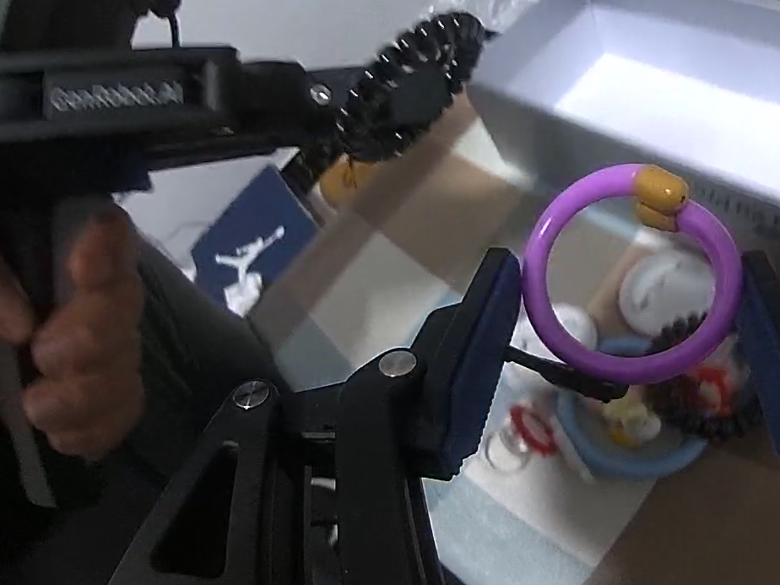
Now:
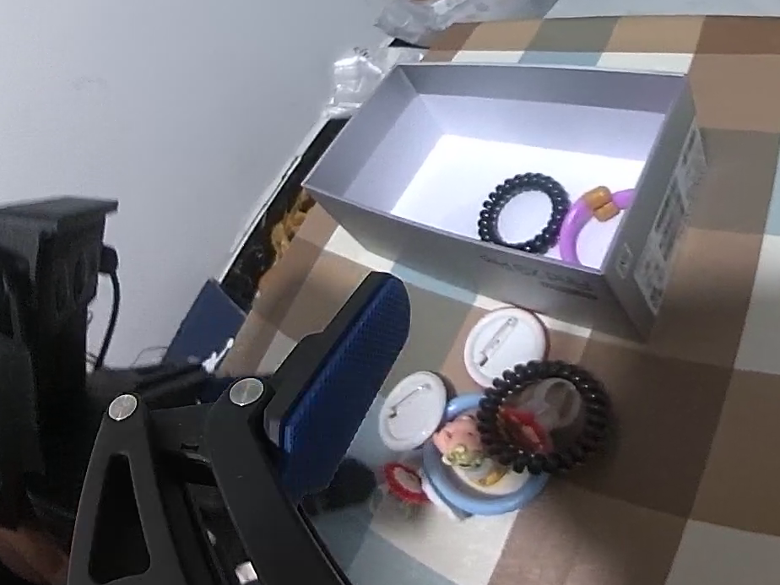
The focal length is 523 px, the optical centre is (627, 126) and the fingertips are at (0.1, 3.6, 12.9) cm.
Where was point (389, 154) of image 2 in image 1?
[552, 58]
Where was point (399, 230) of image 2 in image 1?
[562, 142]
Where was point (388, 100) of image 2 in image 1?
[564, 2]
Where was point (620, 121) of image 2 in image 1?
out of view
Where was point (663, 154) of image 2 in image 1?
out of view
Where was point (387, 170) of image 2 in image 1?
[548, 76]
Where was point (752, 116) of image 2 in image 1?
out of view
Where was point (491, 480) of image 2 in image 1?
[643, 440]
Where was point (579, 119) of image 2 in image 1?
[777, 64]
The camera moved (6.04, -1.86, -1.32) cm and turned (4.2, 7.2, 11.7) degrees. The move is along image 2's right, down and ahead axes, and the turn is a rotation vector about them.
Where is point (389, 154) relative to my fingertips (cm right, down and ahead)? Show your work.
Match in image 1: (552, 58)
Lens distortion: too large to triangulate
Depth ≈ 28.7 cm
Right of the camera ≈ -14.1 cm
Down from the camera ≈ 1.6 cm
Offset = (right, down, depth) - fingertips = (-14.1, 1.6, 28.7) - (0.1, 3.6, 12.9) = (-14.2, -2.0, 15.8) cm
Would the fingertips close on that exact spot? no
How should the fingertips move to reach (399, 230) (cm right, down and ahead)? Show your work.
Match in image 1: (562, 142)
Lens distortion: too large to triangulate
Depth ≈ 20.7 cm
Right of the camera ≈ -9.8 cm
Down from the camera ≈ 4.4 cm
Offset = (right, down, depth) - fingertips = (-9.8, 4.4, 20.7) - (0.1, 3.6, 12.9) = (-9.9, 0.8, 7.8) cm
Would the fingertips close on that exact spot? no
